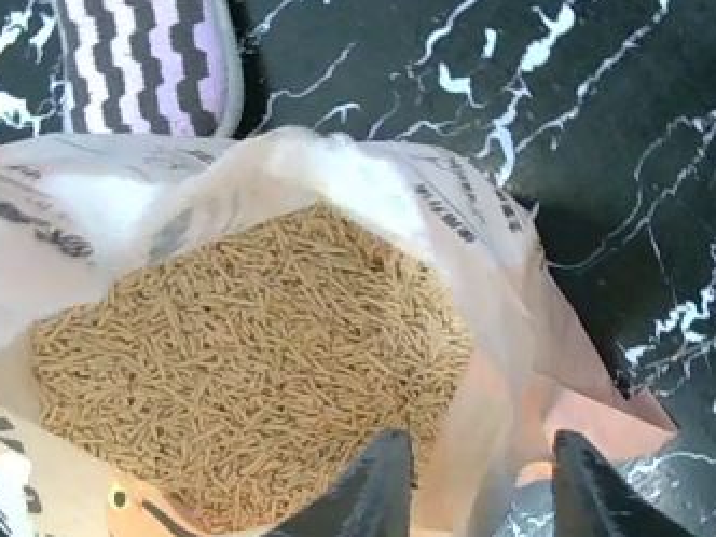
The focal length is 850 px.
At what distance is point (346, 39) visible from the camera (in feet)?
1.190

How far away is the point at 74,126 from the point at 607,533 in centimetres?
35.5

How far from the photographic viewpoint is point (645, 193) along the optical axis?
310 mm

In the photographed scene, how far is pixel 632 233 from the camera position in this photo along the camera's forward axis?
0.312m

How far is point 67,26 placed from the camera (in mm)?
399

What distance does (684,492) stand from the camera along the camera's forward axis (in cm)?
30.1

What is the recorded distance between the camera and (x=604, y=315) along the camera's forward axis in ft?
1.034

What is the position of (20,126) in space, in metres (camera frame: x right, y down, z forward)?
(-0.156, -0.065, 0.432)

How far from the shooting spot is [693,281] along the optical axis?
0.990 feet

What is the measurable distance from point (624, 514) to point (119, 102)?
0.331m

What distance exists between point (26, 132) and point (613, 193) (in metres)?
0.276

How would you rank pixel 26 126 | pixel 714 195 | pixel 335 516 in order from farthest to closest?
pixel 26 126 > pixel 714 195 > pixel 335 516

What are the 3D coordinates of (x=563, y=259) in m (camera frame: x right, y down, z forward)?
(0.080, -0.003, 0.322)

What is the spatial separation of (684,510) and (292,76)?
23.9 cm

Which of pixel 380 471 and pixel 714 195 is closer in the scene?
pixel 380 471

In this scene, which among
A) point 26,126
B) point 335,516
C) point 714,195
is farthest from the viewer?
point 26,126

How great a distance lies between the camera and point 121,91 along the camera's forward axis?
0.384m

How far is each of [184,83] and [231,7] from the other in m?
0.042

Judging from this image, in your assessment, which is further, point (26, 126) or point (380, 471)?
point (26, 126)

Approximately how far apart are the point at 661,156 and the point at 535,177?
4.8cm

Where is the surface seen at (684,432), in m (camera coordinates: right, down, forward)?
(0.123, 0.062, 0.302)

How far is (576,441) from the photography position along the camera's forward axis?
0.436 feet
